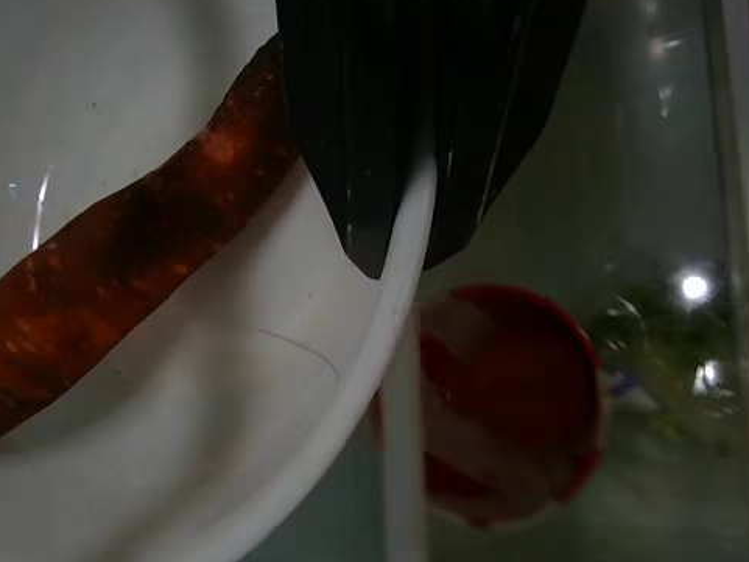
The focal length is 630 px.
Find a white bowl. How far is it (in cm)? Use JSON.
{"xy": [22, 84], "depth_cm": 16.2}
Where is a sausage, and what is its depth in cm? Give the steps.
Location: (28, 338)
Endpoints: (72, 221), (152, 312)
Apparent size = √((152 − 72)² + (312 − 221)²) = 121 px
Real size ≈ 2.5 cm
Depth = focal length × real size / apparent size = 630 × 2.5 / 121 = 13.0 cm
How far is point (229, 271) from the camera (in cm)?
13.7
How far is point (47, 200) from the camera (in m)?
0.17
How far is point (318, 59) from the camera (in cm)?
6.7
